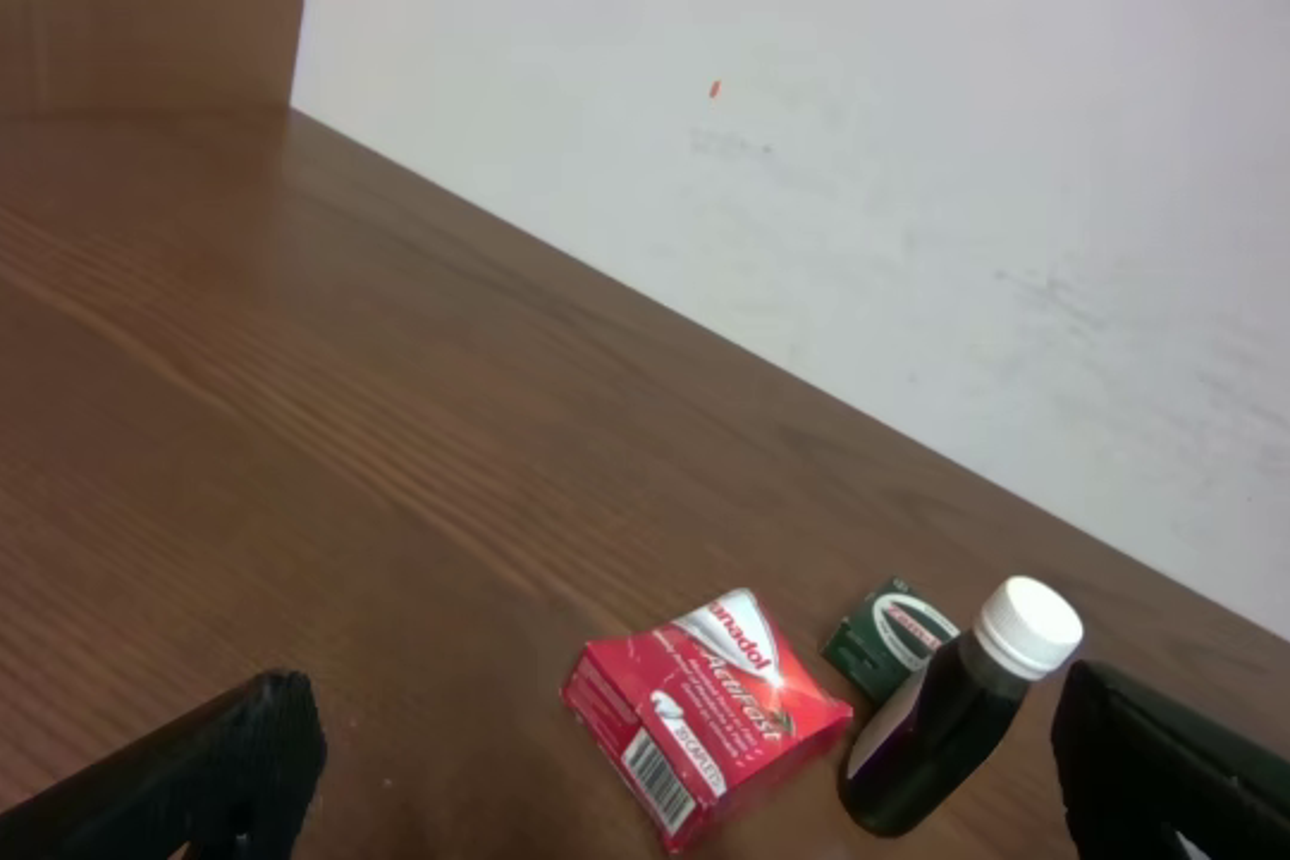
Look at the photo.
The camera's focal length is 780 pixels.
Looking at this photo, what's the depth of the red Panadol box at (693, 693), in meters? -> 0.272 meters
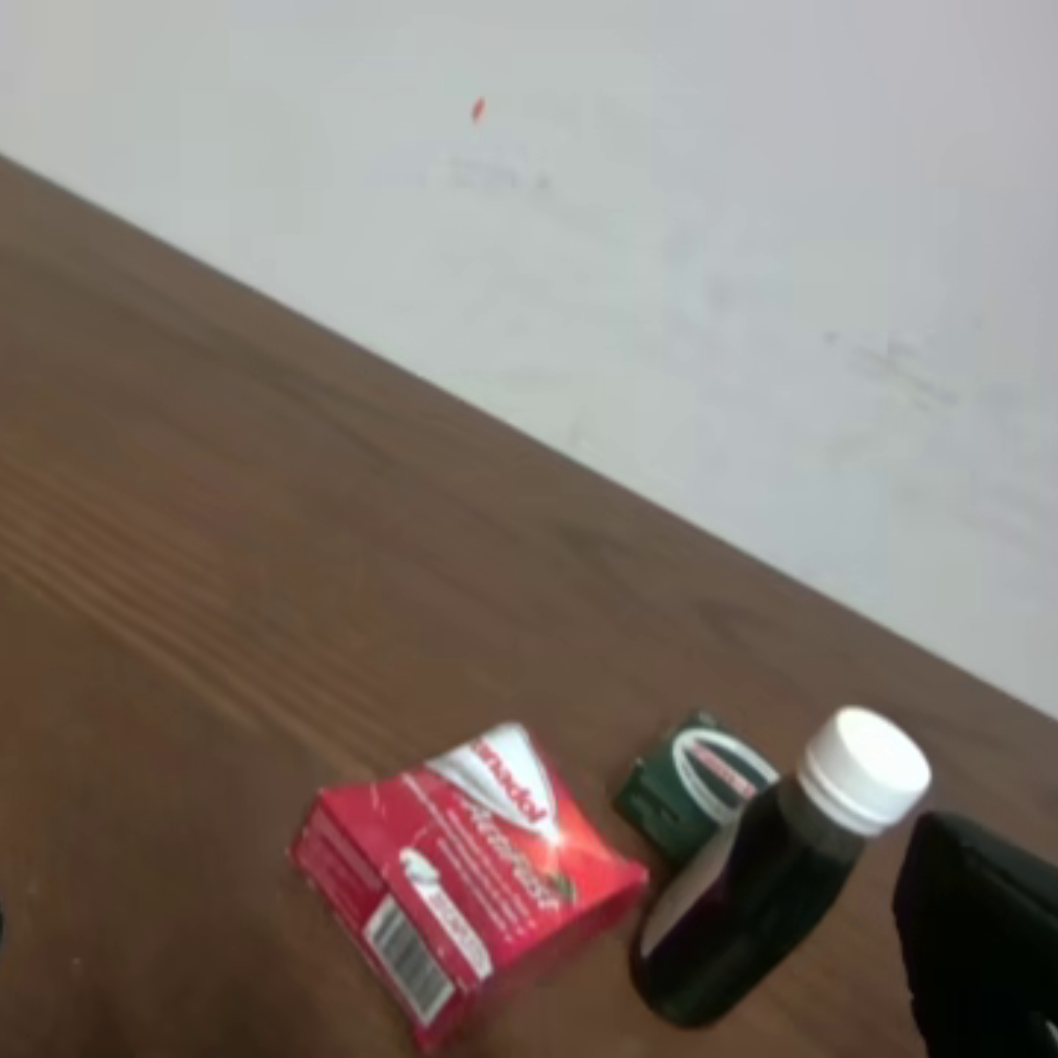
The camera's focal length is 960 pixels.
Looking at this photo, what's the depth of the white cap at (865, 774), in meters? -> 0.257 meters
